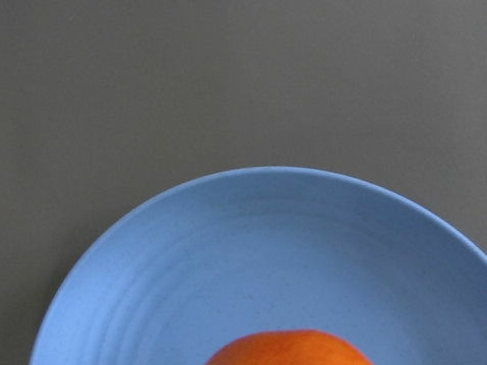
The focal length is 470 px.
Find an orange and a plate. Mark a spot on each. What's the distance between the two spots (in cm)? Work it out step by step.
Orange: at (290, 362), depth ≈ 15.8 cm
Plate: at (265, 247), depth ≈ 22.0 cm
Offset in the image plane ≈ 2.6 cm
Depth offset = 22.0 − 15.8 = 6.2 cm
Straight-line distance = √(offset in the image plane² + depth offset²) = √(2.6² + 6.2²) = 6.7 cm
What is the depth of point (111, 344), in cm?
22.5
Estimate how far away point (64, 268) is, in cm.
24.1
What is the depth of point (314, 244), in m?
0.215
